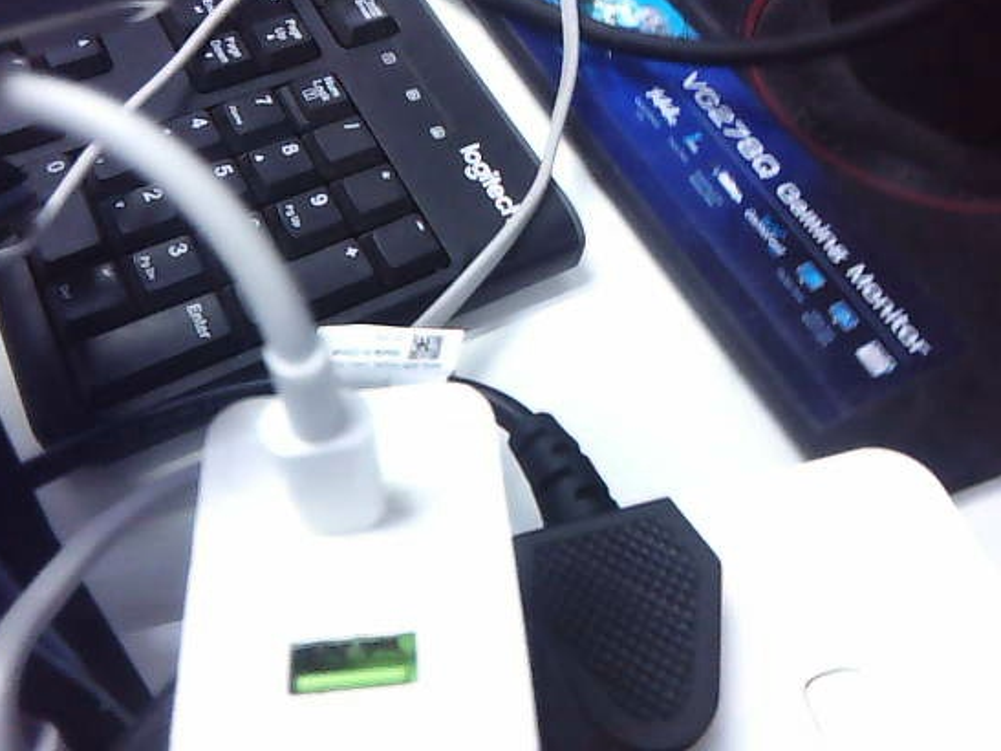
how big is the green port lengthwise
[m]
approx. 0.013 meters
